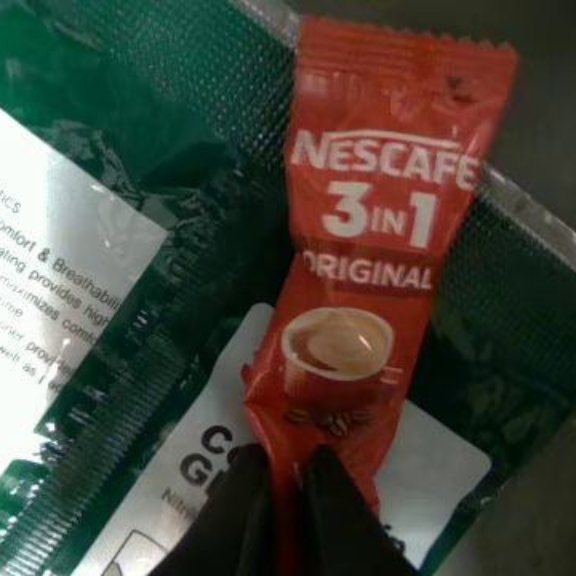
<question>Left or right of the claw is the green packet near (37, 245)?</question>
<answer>left</answer>
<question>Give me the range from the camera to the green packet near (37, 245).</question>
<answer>9.5 centimetres</answer>
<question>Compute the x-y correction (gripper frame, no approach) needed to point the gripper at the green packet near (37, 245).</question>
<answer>4.4 centimetres left, 3.8 centimetres up</answer>
